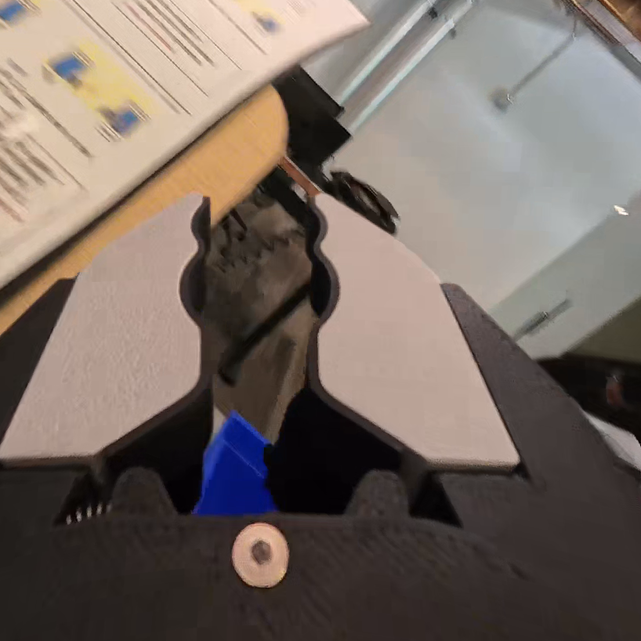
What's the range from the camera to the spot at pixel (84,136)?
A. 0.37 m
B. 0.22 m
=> B
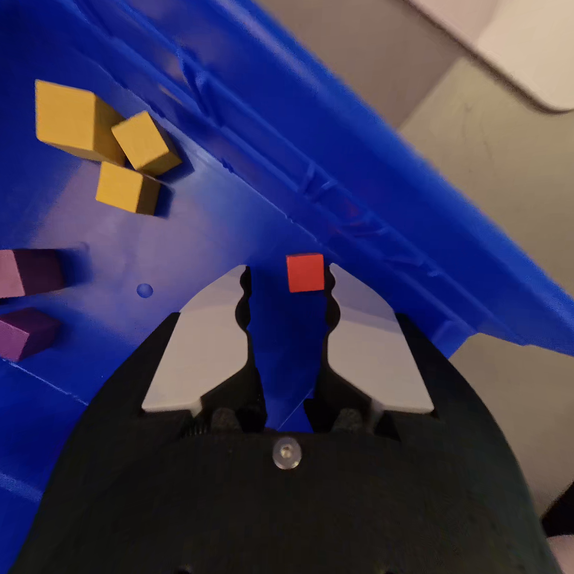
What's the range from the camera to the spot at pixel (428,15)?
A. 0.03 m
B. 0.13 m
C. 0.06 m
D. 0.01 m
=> B
